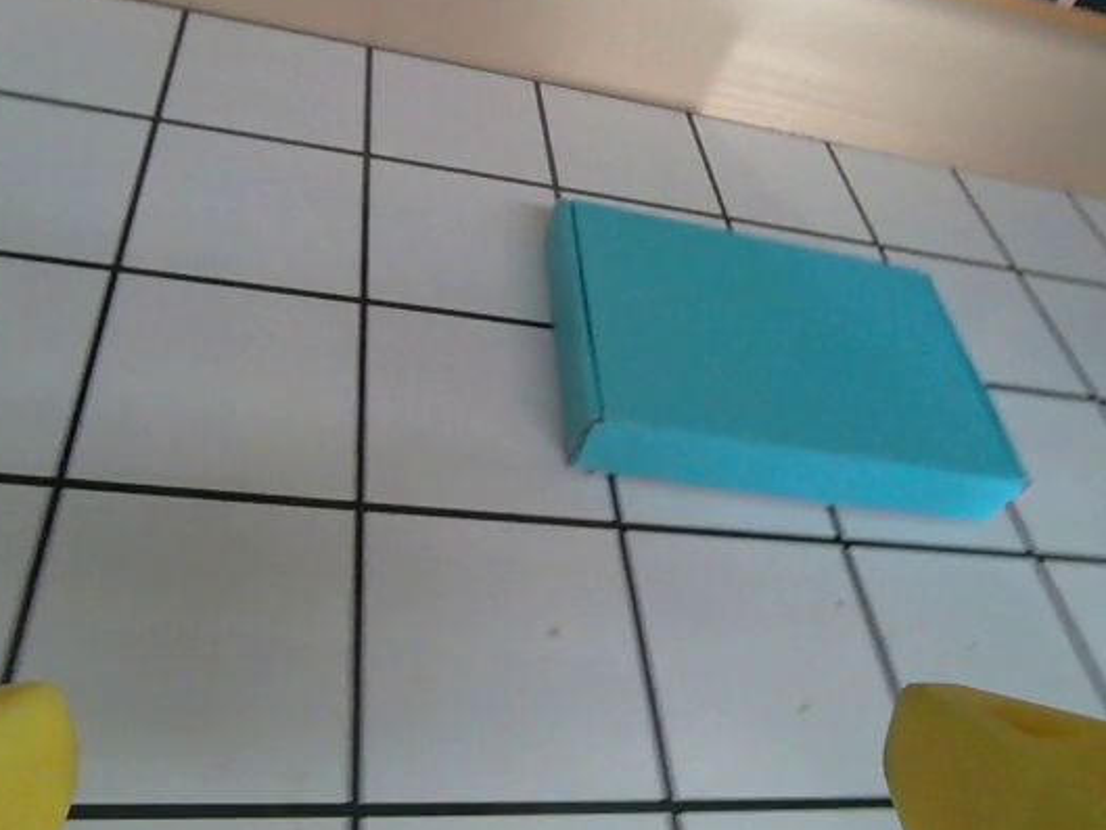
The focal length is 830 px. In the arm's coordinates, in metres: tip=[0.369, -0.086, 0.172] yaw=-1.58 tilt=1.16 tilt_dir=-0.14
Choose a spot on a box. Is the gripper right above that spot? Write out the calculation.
Box: pixel (732, 362)
Going straight down, the gripper lands: below the image
Gap right in the image ~ 0.146 m
Gap up in the image ~ 0.201 m
Image right, in the arm's axes = (cos(yaw), sin(yaw)) = (cos(-1.58), sin(-1.58)) = (-0.009, -1.000)
Image up, in the arm's axes = (-sin(yaw), cos(yaw)) = (1.000, -0.009)
Move = gap right * image right + gap up * image up = 0.146 * (-0.009, -1.000) + 0.201 * (1.000, -0.009) = (0.200, -0.148) m
New position = tip + move = (0.369, -0.086) + (0.200, -0.148) = (0.569, -0.234) m
Distance to move = sqrt(0.200**2 + (-0.148)**2) = 0.249 m
Lined up (within 0.02 m)? 0.249 >= 0.02, so no
